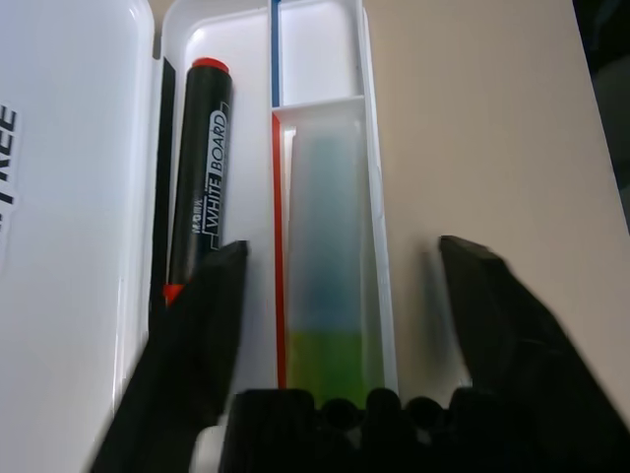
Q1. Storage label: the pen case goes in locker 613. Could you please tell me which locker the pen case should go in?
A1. Locker 613.

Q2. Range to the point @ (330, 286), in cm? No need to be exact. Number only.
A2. 14

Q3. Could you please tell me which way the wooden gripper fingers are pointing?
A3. The gripper fingers are black, not wooden.

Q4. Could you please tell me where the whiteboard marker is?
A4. The marker is inside the white case, to the left of the red strip.

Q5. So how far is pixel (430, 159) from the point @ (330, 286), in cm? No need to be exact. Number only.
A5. 6

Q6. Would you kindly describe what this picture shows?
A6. A black gripper is positioned over an open white case on a beige surface, with a marker and a blue and green item inside the case.

